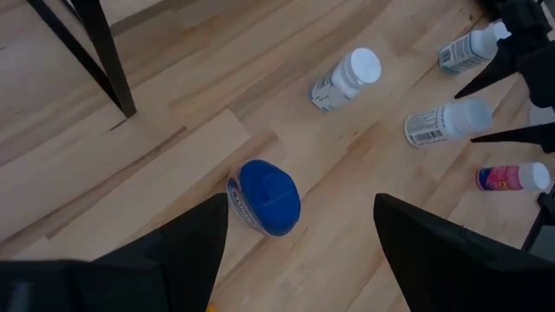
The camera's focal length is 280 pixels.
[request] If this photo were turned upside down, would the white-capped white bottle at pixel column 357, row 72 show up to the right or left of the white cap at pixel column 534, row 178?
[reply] right
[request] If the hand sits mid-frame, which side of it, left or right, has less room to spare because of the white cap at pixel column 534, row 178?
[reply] right
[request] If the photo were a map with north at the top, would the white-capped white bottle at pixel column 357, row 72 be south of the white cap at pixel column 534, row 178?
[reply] no
